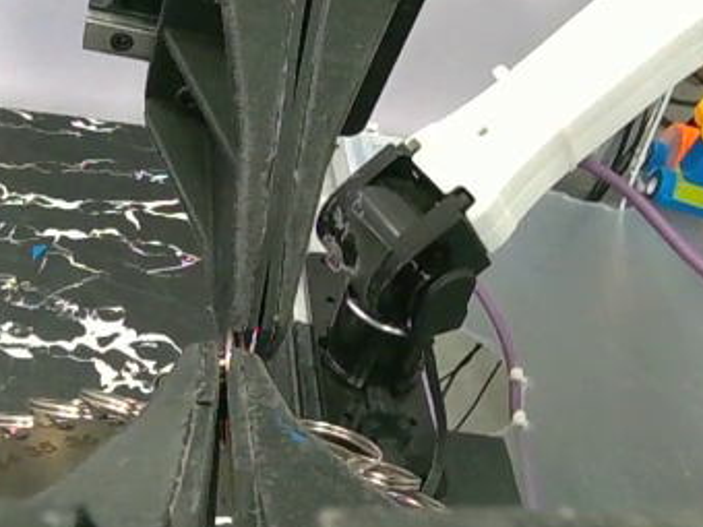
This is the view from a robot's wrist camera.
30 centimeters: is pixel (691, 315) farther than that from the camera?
yep
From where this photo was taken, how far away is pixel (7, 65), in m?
0.651 meters
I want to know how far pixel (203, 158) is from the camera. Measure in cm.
19.0 centimeters
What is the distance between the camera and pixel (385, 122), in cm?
77.7 centimeters
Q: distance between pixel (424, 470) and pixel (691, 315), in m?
0.316 meters
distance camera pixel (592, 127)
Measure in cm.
43.4 centimeters
